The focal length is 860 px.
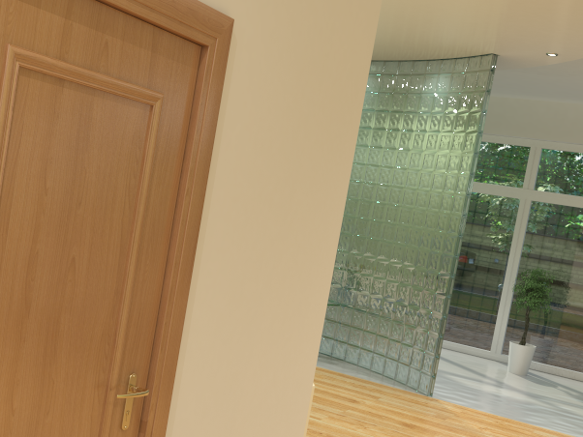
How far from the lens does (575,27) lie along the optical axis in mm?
6932

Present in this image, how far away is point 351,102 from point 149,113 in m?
1.22

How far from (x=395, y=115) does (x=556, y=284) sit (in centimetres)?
369

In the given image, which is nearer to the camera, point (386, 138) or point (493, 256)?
point (386, 138)

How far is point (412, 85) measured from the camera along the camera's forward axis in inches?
368

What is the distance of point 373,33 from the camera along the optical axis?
328 cm

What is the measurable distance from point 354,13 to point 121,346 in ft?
5.10

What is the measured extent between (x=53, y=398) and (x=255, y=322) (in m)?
0.95

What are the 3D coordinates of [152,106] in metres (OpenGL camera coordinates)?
(-0.35, 0.28, -2.14)

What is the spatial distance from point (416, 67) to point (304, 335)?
21.7 feet

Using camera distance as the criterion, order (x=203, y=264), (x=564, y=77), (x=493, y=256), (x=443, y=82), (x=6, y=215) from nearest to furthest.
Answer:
(x=6, y=215) → (x=203, y=264) → (x=443, y=82) → (x=564, y=77) → (x=493, y=256)

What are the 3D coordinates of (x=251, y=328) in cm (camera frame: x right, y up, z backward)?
(-13, -36, -279)

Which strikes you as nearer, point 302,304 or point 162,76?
point 162,76

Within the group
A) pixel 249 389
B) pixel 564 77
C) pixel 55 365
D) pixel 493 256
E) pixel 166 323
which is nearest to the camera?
pixel 55 365

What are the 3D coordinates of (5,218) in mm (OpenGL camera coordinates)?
(-595, 2, -1751)

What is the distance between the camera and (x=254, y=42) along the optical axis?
2518 mm

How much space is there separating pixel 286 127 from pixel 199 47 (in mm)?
561

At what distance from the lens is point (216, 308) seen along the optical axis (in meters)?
2.57

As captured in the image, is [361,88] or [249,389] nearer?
[249,389]

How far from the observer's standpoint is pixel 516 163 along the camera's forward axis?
466 inches

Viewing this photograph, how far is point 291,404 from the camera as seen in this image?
10.5ft

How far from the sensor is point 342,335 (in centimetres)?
964

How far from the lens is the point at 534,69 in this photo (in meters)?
9.60
